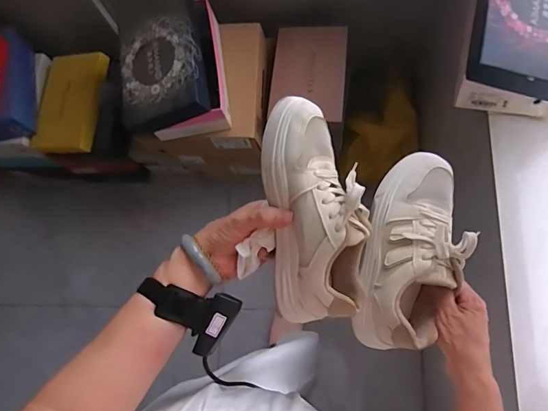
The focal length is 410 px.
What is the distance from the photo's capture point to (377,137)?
4.023 feet

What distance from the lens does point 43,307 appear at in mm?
1575

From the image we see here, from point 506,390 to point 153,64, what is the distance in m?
0.932

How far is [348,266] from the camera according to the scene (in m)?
0.484

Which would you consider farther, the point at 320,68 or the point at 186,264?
the point at 320,68

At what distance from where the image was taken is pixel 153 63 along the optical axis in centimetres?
94.2

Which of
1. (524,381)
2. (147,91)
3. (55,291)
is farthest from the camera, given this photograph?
(55,291)

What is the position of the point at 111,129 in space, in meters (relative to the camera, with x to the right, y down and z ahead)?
(-0.465, -0.219, 1.253)

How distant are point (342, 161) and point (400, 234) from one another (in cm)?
80.1

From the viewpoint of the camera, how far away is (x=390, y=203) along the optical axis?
49.9 cm

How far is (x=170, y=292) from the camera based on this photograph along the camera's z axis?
452 mm

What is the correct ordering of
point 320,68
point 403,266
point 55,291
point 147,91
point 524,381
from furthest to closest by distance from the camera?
point 55,291
point 320,68
point 147,91
point 524,381
point 403,266

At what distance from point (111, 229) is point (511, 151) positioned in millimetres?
1356

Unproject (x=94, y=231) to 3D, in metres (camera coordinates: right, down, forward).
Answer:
(-0.646, 0.095, 1.578)

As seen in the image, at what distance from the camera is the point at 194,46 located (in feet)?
3.036

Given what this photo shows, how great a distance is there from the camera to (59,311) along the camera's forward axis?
5.130 feet

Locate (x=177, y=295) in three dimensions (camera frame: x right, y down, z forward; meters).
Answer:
(-0.101, 0.096, 0.452)

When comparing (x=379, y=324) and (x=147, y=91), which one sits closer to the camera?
(x=379, y=324)

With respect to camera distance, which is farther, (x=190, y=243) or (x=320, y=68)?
(x=320, y=68)

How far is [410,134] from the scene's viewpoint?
3.925ft

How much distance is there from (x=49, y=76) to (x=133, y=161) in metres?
0.332

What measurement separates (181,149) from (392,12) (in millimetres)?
694

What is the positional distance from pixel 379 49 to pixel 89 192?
1.136 m
